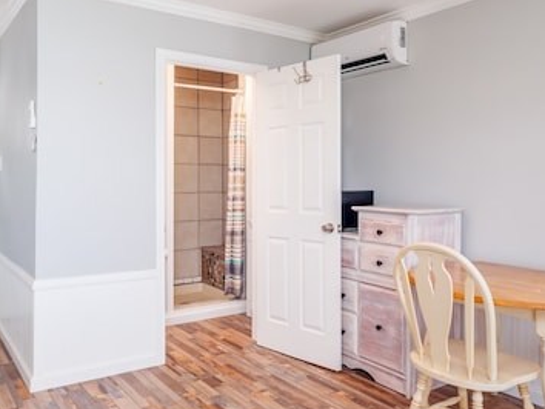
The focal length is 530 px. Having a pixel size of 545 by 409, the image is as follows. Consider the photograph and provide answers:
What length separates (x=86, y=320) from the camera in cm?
316

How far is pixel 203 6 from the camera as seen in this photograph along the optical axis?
3456 mm

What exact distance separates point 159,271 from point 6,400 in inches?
42.8

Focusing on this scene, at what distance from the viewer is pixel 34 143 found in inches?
120

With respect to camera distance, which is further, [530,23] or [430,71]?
[430,71]

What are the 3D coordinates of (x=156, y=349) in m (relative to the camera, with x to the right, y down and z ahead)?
(-0.75, 0.93, 3.41)

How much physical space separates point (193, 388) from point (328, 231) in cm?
123

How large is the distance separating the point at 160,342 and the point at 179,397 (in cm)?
57

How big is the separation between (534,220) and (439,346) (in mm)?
1124

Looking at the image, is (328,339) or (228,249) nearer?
(328,339)

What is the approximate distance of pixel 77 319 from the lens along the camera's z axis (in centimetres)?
313

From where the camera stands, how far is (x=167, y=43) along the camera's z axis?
3386 mm

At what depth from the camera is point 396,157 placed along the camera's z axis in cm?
364

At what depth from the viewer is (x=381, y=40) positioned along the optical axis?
350 centimetres

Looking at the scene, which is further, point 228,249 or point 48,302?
point 228,249

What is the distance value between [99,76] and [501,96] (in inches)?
93.5

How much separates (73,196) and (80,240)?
0.27 meters

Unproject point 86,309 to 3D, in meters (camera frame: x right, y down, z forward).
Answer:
(-1.11, 0.63, 3.16)

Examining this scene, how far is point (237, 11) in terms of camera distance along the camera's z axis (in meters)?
3.57

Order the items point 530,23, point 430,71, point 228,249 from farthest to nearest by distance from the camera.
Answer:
point 228,249 → point 430,71 → point 530,23

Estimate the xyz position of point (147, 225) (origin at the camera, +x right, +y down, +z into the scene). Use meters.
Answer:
(-0.80, 0.13, 3.36)

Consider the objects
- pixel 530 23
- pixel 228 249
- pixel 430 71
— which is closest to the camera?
pixel 530 23

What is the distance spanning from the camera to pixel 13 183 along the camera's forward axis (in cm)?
361
